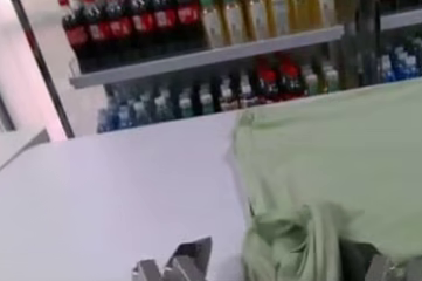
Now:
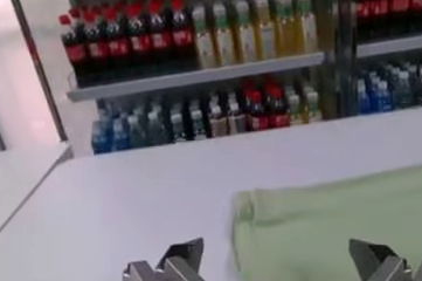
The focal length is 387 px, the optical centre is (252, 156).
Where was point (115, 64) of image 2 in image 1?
[117, 47]
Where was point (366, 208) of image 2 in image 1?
[391, 200]
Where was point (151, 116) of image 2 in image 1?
[158, 101]
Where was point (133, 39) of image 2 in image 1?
[135, 18]
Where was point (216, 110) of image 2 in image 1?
[228, 93]
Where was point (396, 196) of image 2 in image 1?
out of view
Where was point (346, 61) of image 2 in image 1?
[369, 35]
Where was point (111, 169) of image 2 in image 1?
[79, 154]
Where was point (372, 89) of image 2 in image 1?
[398, 66]
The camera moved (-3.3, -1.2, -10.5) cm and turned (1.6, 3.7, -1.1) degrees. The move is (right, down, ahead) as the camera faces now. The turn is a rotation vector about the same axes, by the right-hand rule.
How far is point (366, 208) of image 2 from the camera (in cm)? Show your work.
Same point in image 1: (391, 200)
Lens distortion: small
Corrected for the turn = (391, 200) rotated by (-1.6, -3.7, 1.1) degrees = (363, 212)
Parallax in y = 212 - 208 = 4 px, too small to triangulate
Depth ≈ 38.4 cm
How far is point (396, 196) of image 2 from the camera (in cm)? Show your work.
Same point in image 1: out of view, so can't triangulate
Depth ≈ 39.7 cm
